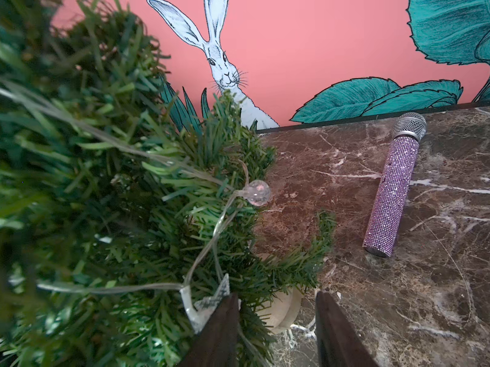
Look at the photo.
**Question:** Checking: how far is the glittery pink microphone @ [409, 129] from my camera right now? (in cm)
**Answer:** 33cm.

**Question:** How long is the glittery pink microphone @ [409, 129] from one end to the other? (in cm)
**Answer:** 23cm.

